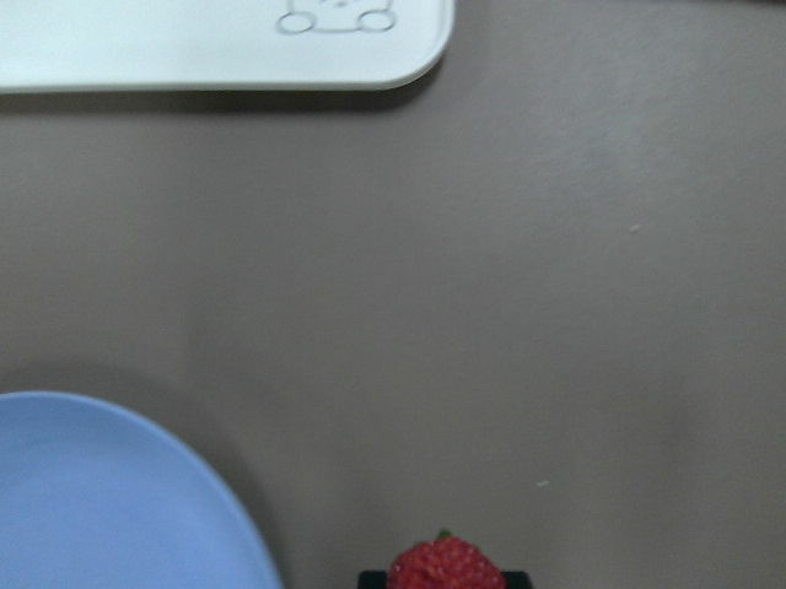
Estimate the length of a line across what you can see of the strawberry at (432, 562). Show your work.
Actual size ≈ 2.5 cm
Edge pixels: (393, 562), (491, 562)
Apparent size = 491 - 393 = 98 px
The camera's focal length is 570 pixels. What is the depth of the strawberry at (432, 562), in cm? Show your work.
Depth = focal length * actual size / apparent size = 570 * 2.5 / 98 = 14.5 cm
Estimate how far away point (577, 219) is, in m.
0.247
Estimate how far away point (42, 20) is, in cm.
29.9
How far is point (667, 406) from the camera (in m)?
0.228
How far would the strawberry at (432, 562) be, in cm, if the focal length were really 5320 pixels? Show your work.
Depth = focal length * actual size / apparent size = 5320 * 2.5 / 98 = 135.7 cm
